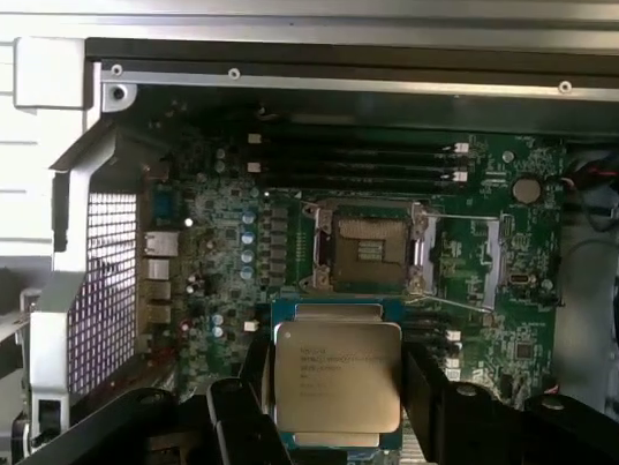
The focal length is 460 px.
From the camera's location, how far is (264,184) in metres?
0.34

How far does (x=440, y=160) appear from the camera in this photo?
33.8 centimetres

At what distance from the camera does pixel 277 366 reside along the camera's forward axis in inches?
5.52

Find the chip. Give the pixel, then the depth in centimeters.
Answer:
(338, 383), 13.8 centimeters

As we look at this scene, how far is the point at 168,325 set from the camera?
343 mm

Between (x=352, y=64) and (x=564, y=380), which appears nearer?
(x=352, y=64)

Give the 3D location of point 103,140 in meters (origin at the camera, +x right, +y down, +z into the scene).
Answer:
(-0.096, -0.043, 0.207)

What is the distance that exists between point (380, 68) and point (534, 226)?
219 mm

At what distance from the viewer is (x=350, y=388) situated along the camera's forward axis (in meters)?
0.14

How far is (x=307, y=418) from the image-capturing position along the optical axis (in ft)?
0.45

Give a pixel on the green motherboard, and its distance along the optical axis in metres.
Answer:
[219,232], 0.346 metres

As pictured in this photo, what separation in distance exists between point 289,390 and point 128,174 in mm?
180

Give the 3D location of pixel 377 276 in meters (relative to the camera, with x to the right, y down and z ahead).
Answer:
(0.051, 0.033, 0.346)

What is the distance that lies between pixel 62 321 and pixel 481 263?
0.28 metres

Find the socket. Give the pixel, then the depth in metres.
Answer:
[367,245], 0.346 metres

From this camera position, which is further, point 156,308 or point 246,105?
point 156,308

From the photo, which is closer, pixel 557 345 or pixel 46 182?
pixel 46 182

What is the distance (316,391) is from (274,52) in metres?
0.13

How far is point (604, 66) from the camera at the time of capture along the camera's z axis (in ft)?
0.62

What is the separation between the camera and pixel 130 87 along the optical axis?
192 mm
